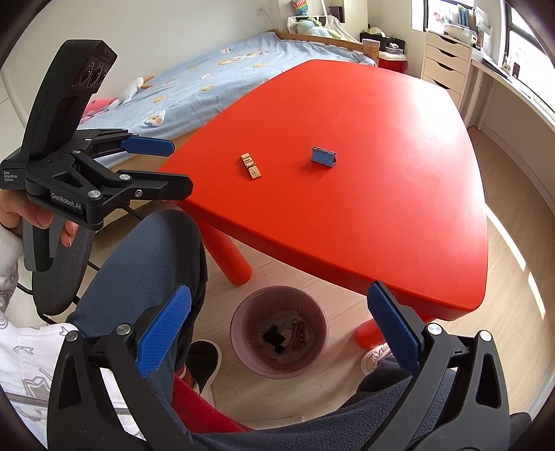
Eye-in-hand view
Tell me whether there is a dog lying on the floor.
No, there is no dog on the floor.
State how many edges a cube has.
A cube has twelve edges.
Assess if point (156, 189) is at a larger distance from the camera than point (110, 121). (yes/no)
no
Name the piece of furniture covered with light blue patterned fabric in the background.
A bed
How far would I have to move to get from point (375, 116) to the point at (250, 166) in a straight line, in centimeters?
Straight line: 25.9 cm.
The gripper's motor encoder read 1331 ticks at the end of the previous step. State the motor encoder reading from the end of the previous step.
1331 ticks
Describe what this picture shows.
A person holds a black gripper with blue-padded fingers near a red table with two small objects on it, with a round bin on the floor and a bed in the background.
Of the two, point (374, 254) and the point at (250, 166), which is closest to the camera?
Point (374, 254) is closer.
